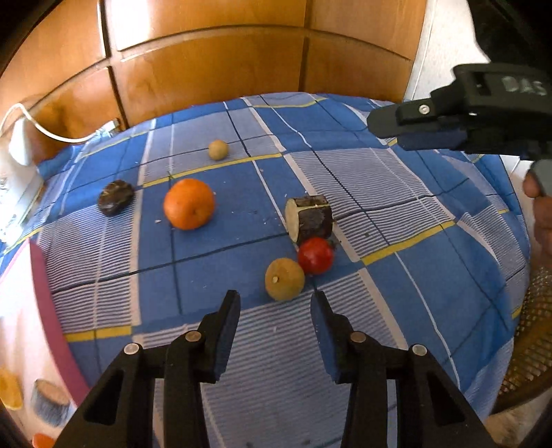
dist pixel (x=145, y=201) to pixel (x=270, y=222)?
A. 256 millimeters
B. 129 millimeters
B

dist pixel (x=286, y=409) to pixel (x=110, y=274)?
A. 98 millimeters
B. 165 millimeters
B

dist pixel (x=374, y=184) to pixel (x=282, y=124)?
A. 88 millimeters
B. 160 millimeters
B

